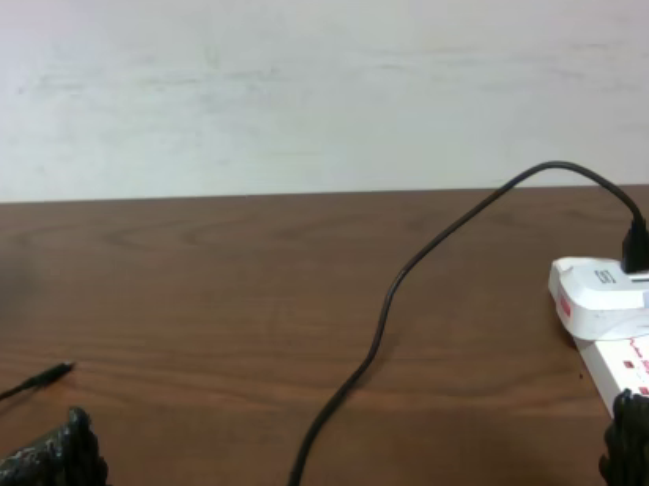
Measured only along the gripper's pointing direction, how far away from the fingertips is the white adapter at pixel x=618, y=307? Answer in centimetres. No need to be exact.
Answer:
20 centimetres
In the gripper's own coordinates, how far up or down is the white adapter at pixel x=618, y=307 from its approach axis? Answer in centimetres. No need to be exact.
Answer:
Down 8 centimetres
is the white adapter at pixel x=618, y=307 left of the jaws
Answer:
No
